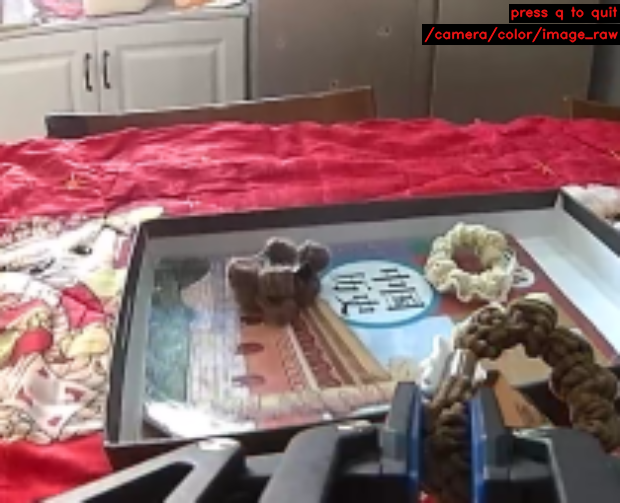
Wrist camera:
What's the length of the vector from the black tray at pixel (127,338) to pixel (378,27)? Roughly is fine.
1.29 m
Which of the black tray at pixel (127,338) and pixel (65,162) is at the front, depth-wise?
the black tray at pixel (127,338)
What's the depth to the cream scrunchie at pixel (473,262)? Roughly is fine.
0.41 m
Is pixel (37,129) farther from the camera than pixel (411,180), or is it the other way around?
pixel (37,129)
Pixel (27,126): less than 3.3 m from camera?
yes
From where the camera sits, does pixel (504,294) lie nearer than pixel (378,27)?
yes
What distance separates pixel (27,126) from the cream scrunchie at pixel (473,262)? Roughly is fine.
1.74 m
